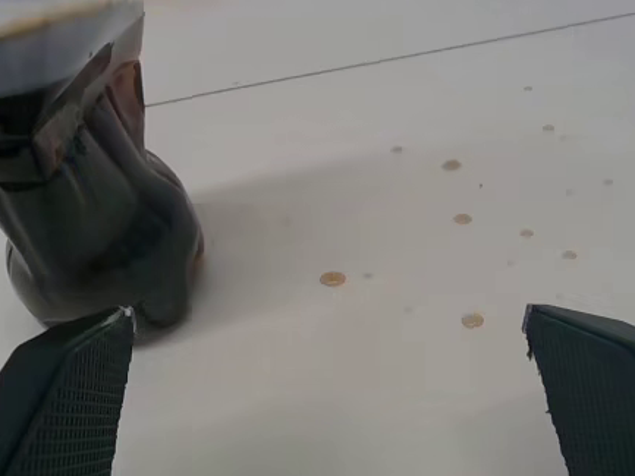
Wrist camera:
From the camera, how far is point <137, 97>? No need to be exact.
Maybe 16 centimetres.
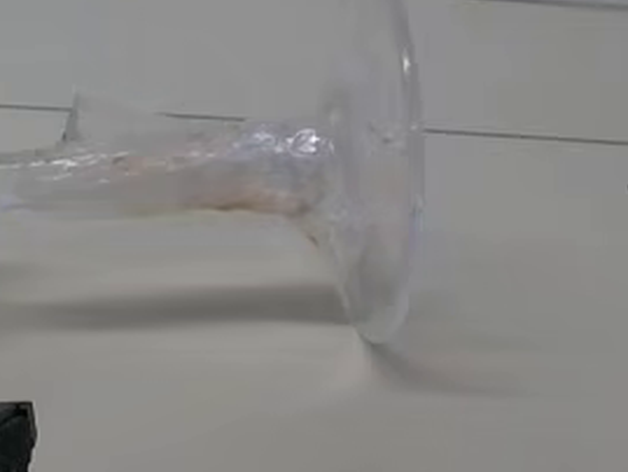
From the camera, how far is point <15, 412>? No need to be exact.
Maybe 9 centimetres.
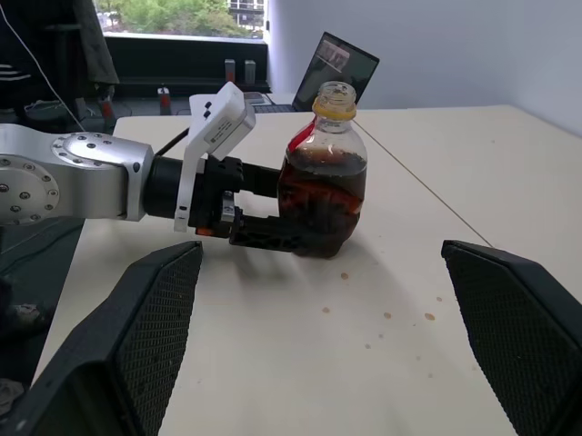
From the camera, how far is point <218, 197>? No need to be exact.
Maybe 26 centimetres.
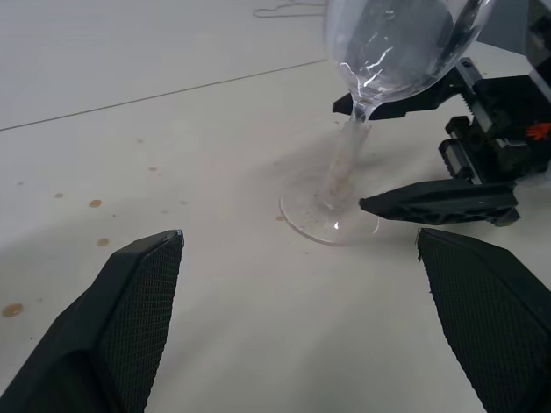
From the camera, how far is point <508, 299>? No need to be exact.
Maybe 7 centimetres.
